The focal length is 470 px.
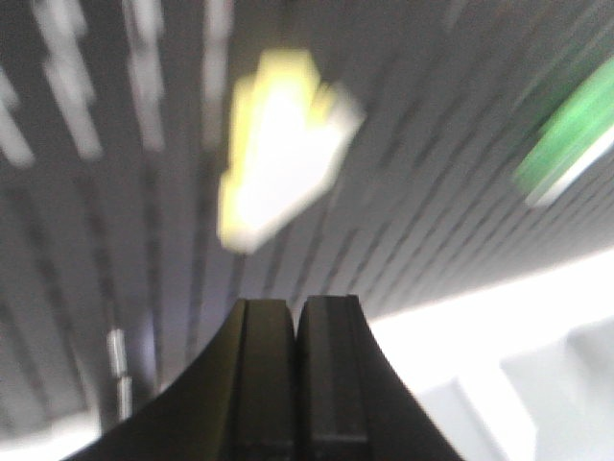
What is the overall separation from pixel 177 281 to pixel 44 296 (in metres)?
0.046

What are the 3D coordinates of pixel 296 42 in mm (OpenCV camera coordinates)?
(0, -48, 136)

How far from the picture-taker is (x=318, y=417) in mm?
71

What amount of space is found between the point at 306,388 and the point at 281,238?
0.119 meters

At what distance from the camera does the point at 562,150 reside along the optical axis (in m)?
0.189

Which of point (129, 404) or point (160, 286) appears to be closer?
point (160, 286)

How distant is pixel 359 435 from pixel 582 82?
0.638 ft

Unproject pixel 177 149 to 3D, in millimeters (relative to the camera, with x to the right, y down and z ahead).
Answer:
(-36, -19, 146)

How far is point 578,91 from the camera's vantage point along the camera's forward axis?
0.200 m

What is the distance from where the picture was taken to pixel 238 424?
0.071 meters

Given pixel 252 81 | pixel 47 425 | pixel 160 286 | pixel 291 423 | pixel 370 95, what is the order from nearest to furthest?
pixel 291 423, pixel 252 81, pixel 370 95, pixel 160 286, pixel 47 425

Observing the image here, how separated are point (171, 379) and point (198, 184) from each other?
136mm

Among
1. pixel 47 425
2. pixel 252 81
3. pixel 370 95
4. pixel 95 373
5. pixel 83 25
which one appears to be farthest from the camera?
pixel 47 425

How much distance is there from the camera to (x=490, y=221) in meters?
0.259

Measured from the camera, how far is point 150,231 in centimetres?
16.4

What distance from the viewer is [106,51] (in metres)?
0.118

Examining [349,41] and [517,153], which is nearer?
[349,41]

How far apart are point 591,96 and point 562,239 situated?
14.9 cm

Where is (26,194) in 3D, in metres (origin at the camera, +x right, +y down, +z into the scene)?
(-0.077, -0.004, 0.136)

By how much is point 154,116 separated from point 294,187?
62mm

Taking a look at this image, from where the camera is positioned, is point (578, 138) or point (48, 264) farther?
point (578, 138)

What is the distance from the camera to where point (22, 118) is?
12.1cm

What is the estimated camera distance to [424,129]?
0.180 meters
